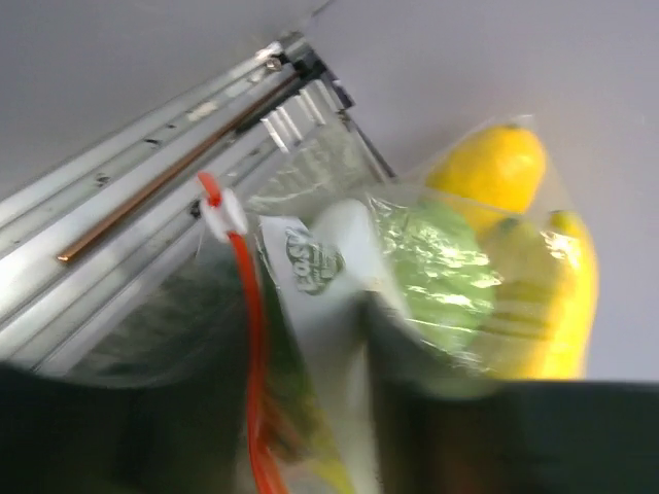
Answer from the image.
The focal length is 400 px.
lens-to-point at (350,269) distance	5.2 inches
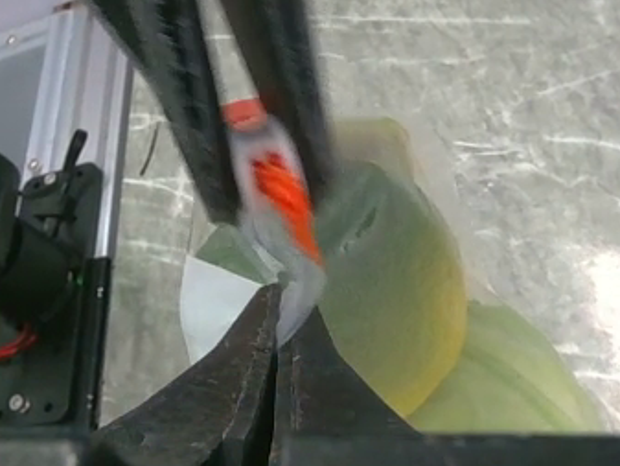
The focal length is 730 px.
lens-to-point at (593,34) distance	18.1 inches
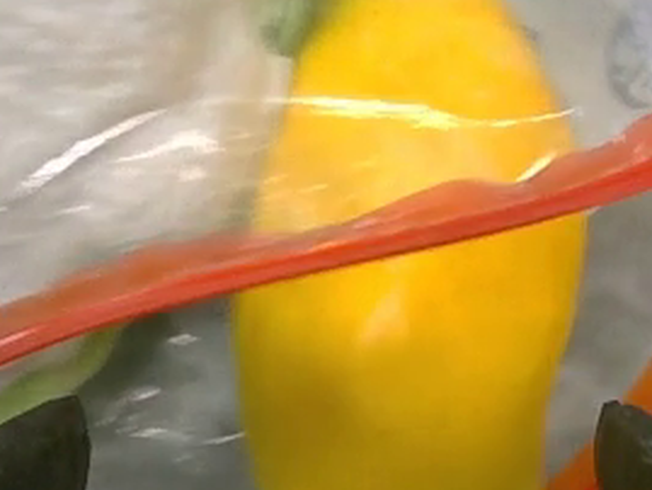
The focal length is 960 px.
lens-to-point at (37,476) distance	5.1 inches
